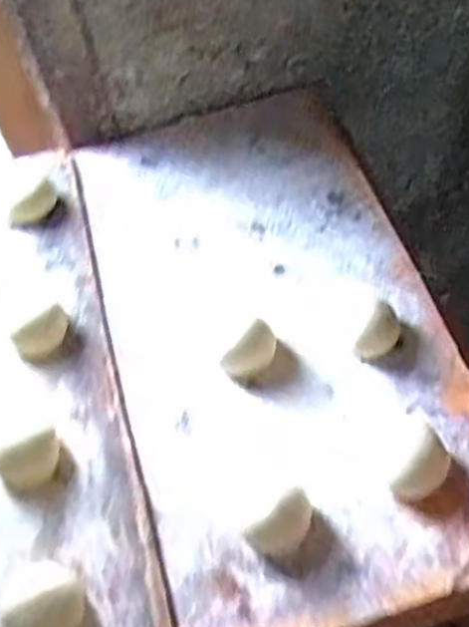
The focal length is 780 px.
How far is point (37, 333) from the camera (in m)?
0.513
